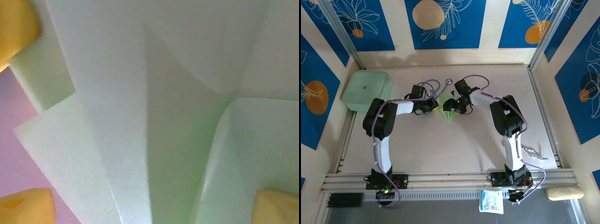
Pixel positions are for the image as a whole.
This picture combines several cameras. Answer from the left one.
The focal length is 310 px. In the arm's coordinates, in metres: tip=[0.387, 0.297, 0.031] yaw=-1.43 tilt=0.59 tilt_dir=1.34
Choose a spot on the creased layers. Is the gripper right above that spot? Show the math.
Creased layers: at (161, 109)
Spot straight below the gripper: (177, 183)
Offset right in the image ~ -0.006 m
Offset up in the image ~ 0.025 m
Image right, in the arm's axes = (cos(yaw), sin(yaw)) = (cos(-1.43), sin(-1.43)) = (0.140, -0.990)
Image up, in the arm's axes = (-sin(yaw), cos(yaw)) = (0.990, 0.140)
Move = offset right * image right + offset up * image up = -0.006 * (0.140, -0.990) + 0.025 * (0.990, 0.140) = (0.024, 0.009) m
Target = tip + move = (0.387, 0.297) + (0.024, 0.009) = (0.411, 0.306) m
Length of the move = sqrt(0.024**2 + 0.009**2) = 0.026 m
Lined up (within 0.02 m)? 0.026 >= 0.02, so no
